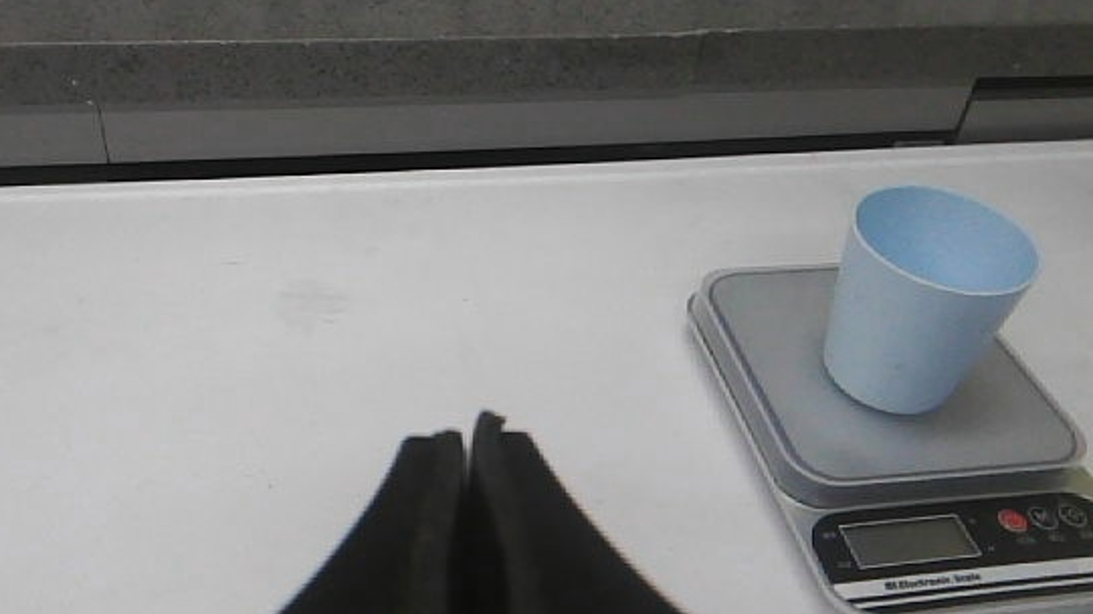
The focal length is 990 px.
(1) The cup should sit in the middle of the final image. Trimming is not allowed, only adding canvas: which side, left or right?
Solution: right
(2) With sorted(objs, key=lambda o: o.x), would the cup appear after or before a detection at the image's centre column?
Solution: after
